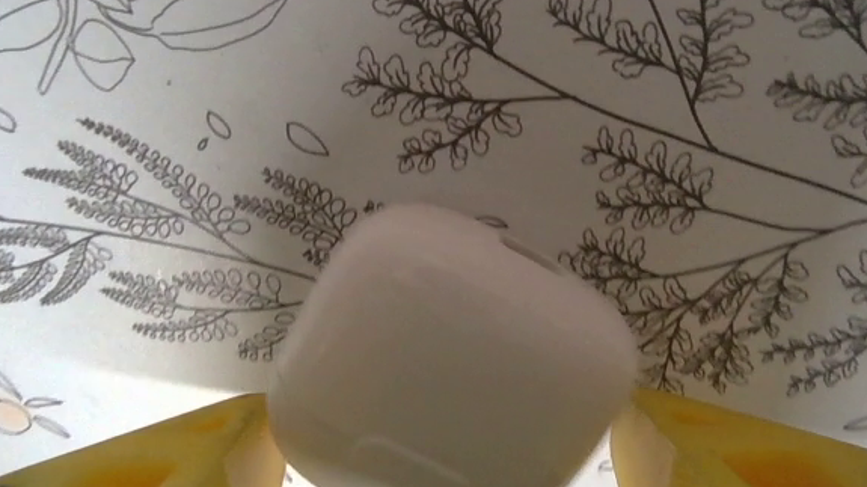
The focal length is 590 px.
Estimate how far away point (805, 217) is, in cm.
8.3
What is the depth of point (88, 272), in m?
0.096
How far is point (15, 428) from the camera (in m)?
0.109
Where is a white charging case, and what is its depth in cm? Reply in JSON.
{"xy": [456, 374], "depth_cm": 7.3}
